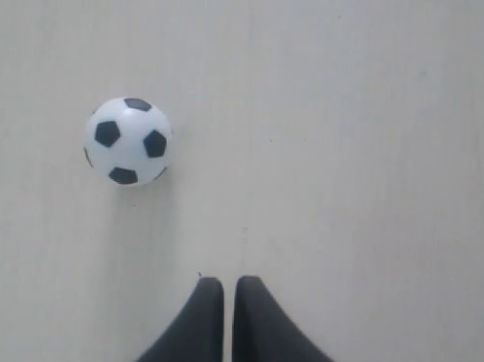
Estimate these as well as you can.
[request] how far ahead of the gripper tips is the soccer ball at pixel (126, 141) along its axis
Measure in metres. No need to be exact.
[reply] Around 0.07 metres forward.
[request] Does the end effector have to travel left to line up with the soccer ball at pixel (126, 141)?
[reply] Yep.
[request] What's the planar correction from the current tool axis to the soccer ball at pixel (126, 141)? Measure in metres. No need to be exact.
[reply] Move 0.04 metres left and 0.04 metres up.
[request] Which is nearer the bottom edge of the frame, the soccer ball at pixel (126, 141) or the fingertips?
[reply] The fingertips are closer to the bottom edge than the soccer ball at pixel (126, 141).
